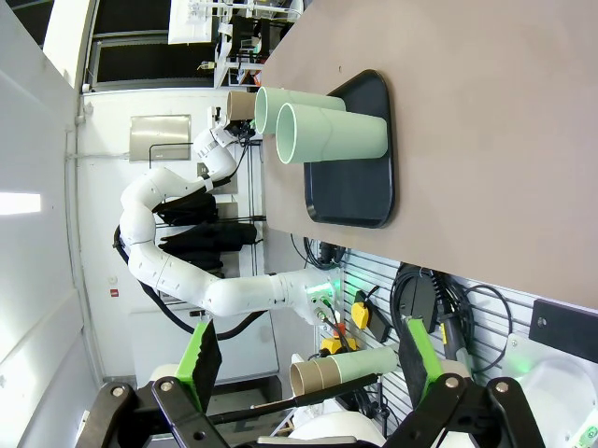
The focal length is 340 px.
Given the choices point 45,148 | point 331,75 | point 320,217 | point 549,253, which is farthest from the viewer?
point 45,148

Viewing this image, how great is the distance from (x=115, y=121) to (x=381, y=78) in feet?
13.416

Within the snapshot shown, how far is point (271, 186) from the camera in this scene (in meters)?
1.098

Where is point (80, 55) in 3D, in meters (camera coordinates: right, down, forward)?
(-2.794, -2.256, 3.201)

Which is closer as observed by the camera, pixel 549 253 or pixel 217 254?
pixel 549 253

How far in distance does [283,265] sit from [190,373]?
362.3cm

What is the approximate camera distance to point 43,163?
258.4 cm

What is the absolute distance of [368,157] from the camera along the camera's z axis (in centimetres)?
51.4

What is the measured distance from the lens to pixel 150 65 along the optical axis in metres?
3.779

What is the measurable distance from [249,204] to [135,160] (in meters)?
1.580

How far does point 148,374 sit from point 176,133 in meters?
3.173

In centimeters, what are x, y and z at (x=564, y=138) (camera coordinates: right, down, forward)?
(24.1, -8.7, 23.3)

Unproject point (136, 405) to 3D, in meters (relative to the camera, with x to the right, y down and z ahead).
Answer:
(-0.065, 0.069, 0.111)

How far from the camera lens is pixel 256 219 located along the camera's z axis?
14.284 ft

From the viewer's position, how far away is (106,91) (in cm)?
348.4

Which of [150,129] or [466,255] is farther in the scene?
[150,129]

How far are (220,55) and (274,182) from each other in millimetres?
2428

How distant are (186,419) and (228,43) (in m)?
3.192

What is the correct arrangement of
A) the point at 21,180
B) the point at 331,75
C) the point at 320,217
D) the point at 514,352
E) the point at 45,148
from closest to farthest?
the point at 514,352 → the point at 331,75 → the point at 320,217 → the point at 21,180 → the point at 45,148

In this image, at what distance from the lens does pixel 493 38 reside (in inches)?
11.21

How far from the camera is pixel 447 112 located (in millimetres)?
376

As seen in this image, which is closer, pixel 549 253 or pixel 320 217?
pixel 549 253

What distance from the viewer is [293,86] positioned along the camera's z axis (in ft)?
2.792
